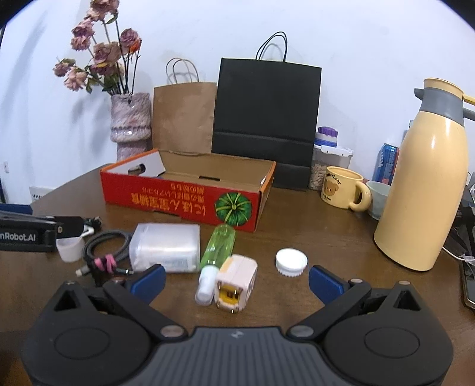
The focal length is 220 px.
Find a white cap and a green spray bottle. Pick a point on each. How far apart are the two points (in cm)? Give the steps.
White cap: at (292, 262), depth ≈ 27.2 cm
Green spray bottle: at (218, 249), depth ≈ 26.7 cm
Gap in the image plane ≈ 9.5 cm
Depth gap = 27.2 − 26.7 = 0.5 cm
Total distance = √(gap in the image plane² + depth gap²) = √(9.5² + 0.5²) = 9.5 cm
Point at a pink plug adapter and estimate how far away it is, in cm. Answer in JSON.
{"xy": [236, 280], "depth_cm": 20.5}
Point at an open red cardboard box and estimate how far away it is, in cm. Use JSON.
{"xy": [181, 198], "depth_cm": 36.2}
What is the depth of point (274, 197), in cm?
50.6
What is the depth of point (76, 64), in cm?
56.5
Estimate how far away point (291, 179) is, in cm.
56.0
